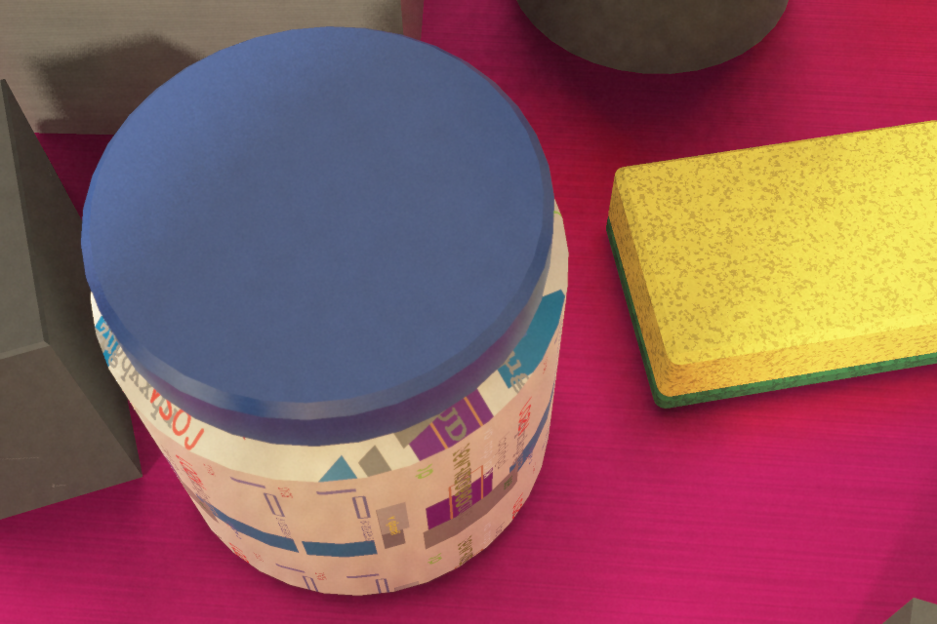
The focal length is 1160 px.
The camera's distance to the surface at (x=903, y=177) is greater than its distance to the surface at (x=508, y=162) by 0.08 metres.
By my estimate, the jar at (x=335, y=300) is 0.19 metres from the camera.
From the surface at (x=139, y=58) to the jar at (x=335, y=300) it is 0.14 metres.
Weighing the surface at (x=726, y=293) against the surface at (x=505, y=280) for camera distance, the nearer is the surface at (x=505, y=280).
